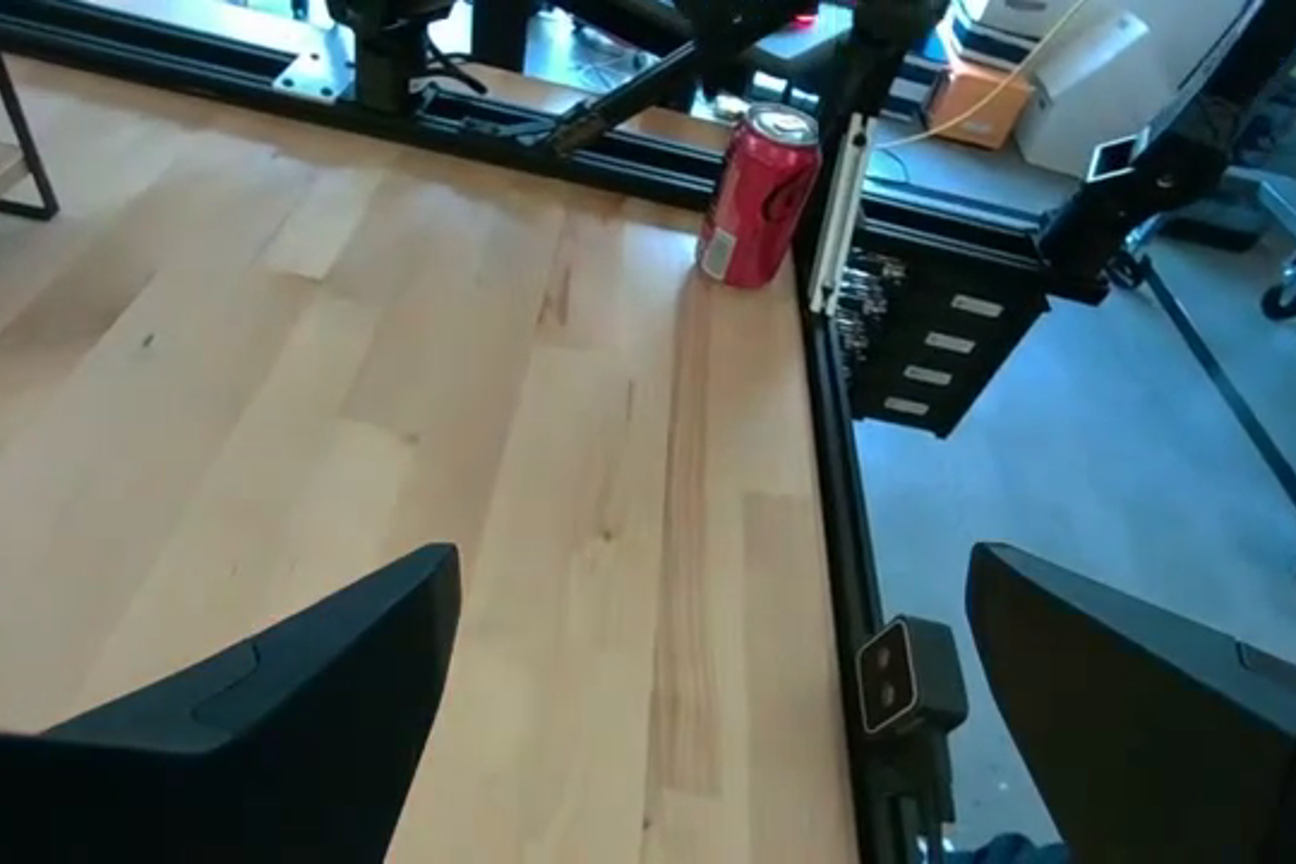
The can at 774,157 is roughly 0.060 meters across.
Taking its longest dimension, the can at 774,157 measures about 0.126 meters.
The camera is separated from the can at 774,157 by 0.511 meters.
